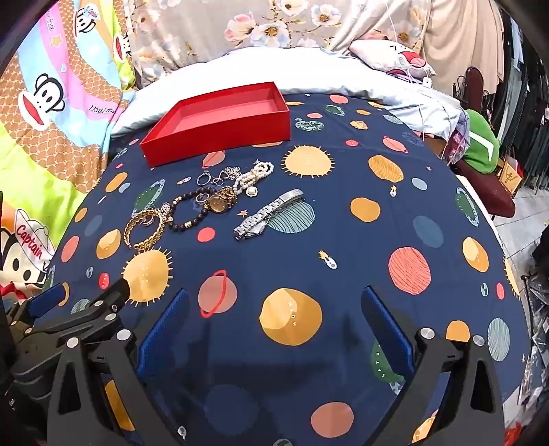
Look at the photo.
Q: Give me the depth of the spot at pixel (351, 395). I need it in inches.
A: 4.3 in.
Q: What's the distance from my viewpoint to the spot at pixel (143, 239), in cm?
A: Looks like 21.3 cm.
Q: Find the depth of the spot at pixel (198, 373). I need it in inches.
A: I'd estimate 5.0 in.
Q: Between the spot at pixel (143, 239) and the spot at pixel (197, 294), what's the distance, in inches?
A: Around 4.2 in, point to point.
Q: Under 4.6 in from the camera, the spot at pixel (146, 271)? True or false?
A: false
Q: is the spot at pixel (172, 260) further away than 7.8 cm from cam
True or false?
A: true
